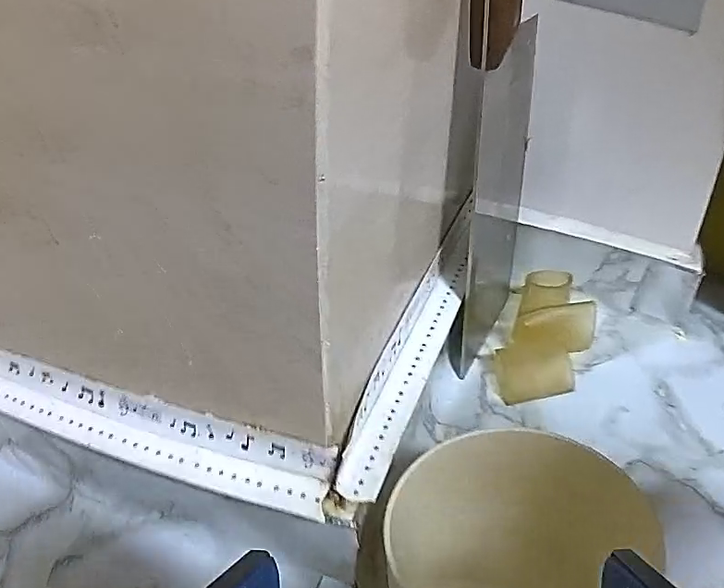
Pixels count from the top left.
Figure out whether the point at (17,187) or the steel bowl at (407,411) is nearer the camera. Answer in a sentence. I don't see the steel bowl anywhere in the frame.
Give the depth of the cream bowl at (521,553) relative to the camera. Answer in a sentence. The picture puts the cream bowl at (521,553) at a depth of 0.301 m.
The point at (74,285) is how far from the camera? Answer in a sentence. From the viewpoint of this photo, the point at (74,285) is 0.265 m away.
